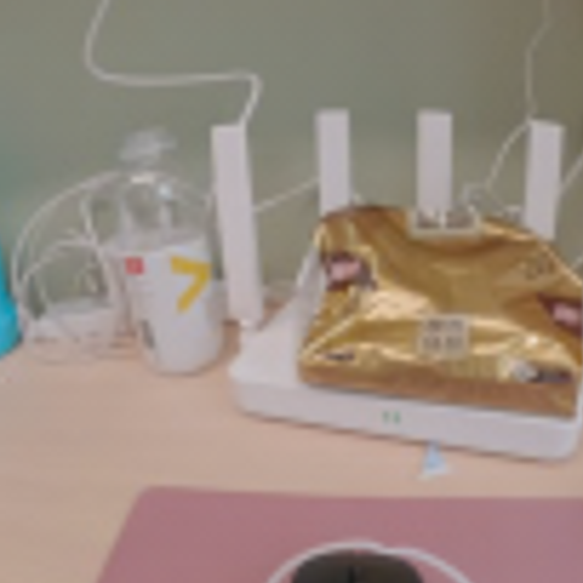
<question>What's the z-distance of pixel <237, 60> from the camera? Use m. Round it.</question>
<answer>0.41 m</answer>
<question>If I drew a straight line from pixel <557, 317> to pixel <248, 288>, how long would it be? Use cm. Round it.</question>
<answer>20 cm</answer>
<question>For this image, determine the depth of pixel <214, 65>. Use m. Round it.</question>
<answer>0.42 m</answer>
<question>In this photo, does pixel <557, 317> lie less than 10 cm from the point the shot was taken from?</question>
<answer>No</answer>
